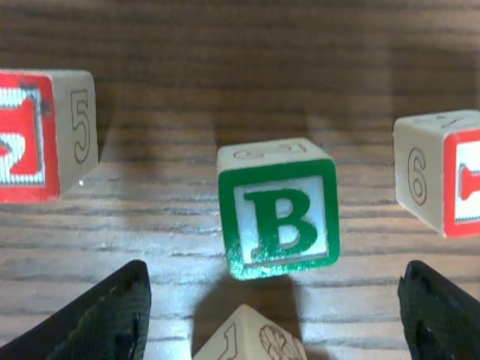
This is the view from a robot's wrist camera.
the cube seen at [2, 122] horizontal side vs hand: left
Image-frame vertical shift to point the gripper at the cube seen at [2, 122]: up
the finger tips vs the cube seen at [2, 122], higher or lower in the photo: lower
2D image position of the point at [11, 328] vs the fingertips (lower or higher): lower
